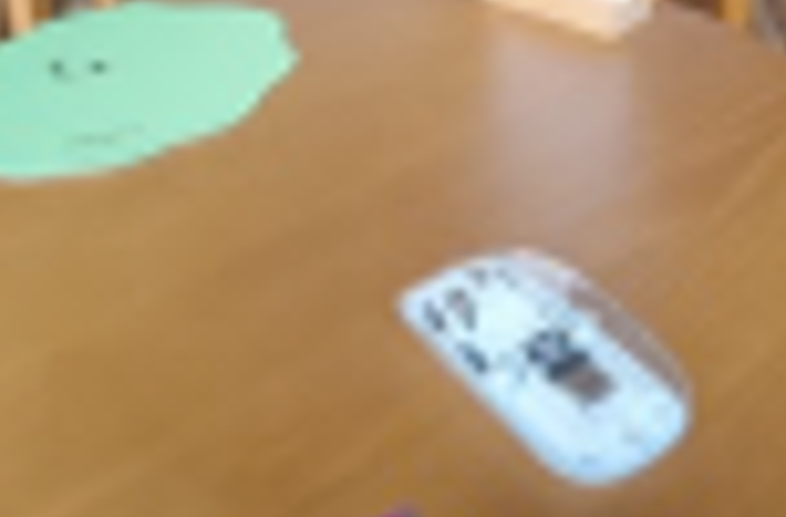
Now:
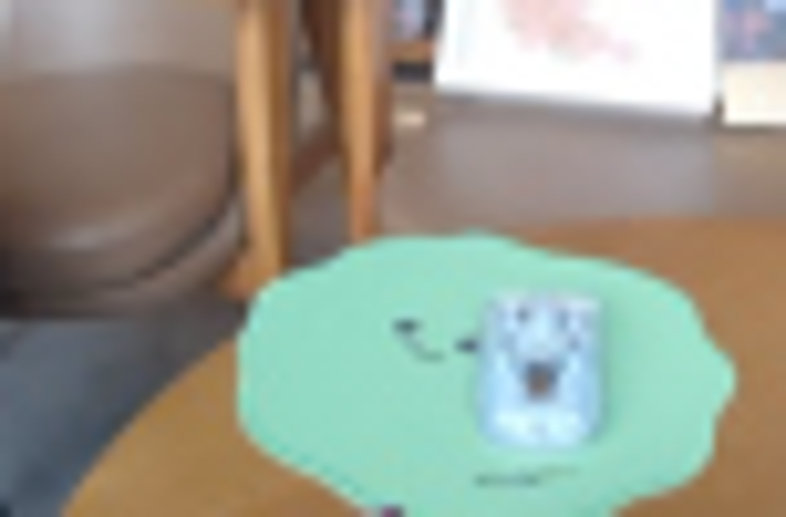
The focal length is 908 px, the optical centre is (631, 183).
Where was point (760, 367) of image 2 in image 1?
[323, 55]
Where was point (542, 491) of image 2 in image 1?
[113, 145]
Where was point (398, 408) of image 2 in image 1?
[32, 112]
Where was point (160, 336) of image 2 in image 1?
out of view
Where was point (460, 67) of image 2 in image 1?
out of view
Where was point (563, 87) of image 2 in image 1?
out of view
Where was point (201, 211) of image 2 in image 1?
out of view
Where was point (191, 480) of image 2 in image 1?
out of view
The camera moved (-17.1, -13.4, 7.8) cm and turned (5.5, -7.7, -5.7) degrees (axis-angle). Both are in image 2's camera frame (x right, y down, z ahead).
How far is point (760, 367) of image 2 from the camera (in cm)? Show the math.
In image 1: (323, 55)
Lens distortion: too large to triangulate
Depth by eye ≈ 45.8 cm
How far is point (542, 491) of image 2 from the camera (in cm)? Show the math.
In image 1: (113, 145)
Lens distortion: too large to triangulate
Depth by eye ≈ 37.2 cm
